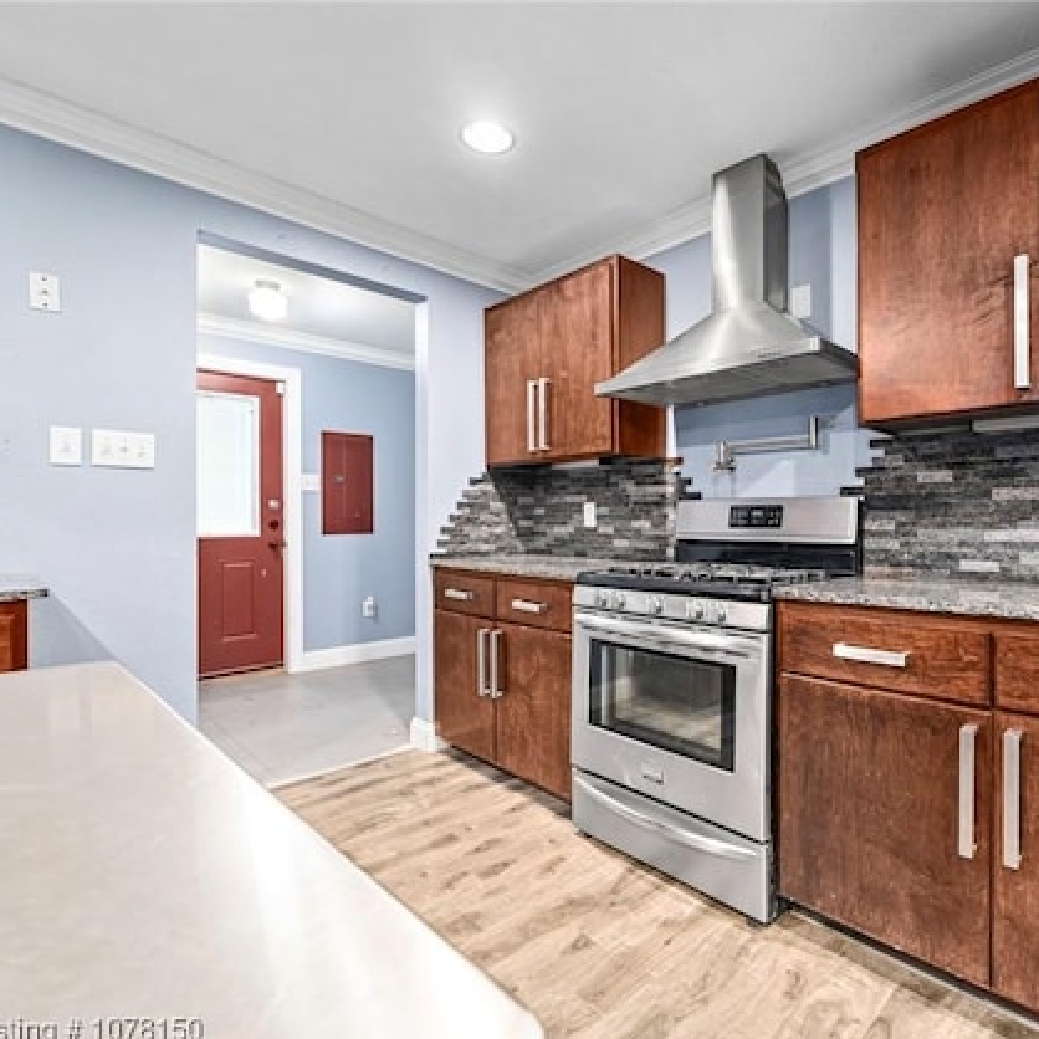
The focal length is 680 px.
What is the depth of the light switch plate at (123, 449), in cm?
232.8
